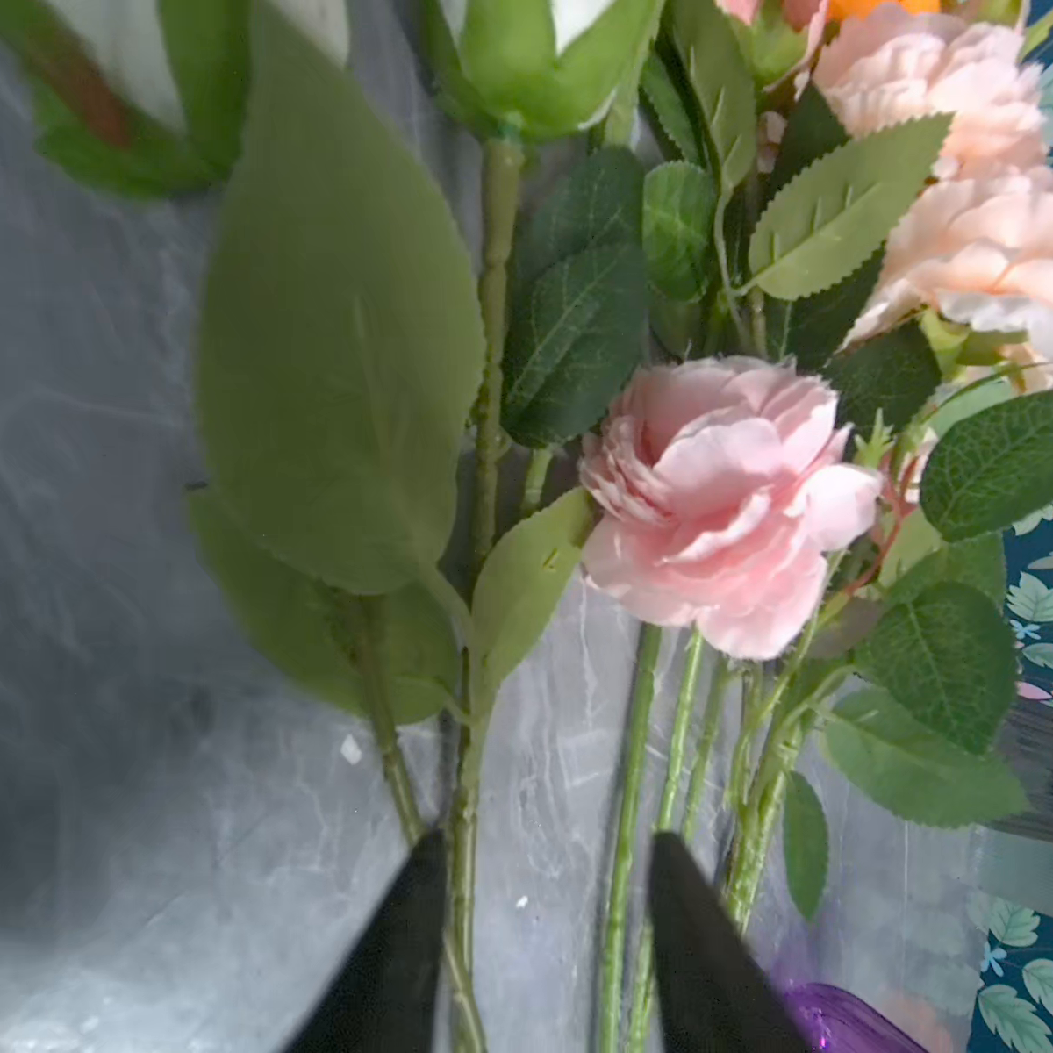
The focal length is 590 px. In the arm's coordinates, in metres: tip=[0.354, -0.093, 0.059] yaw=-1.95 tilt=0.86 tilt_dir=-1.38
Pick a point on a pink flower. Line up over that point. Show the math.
Pink flower: pixel (719, 501)
Where the gripper would land: (402, 783)
Error right in the image ≈ 0.050 m
Error up in the image ≈ 0.055 m
Image right, in the arm's axes = (cos(yaw), sin(yaw)) = (cos(-1.95), sin(-1.95)) = (-0.370, -0.929)
Image up, in the arm's axes = (-sin(yaw), cos(yaw)) = (0.929, -0.370)
Move = error right × image right + error up × image up = 0.050 × (-0.370, -0.929) + 0.055 × (0.929, -0.370) = (0.033, -0.067) m
Goal = tip + move = (0.354, -0.093) + (0.033, -0.067) = (0.387, -0.160) m
Distance to move = √(0.033² + (-0.067)²) = 0.075 m
Already lined up (within 0.02 m)? 0.075 ≥ 0.02, so no
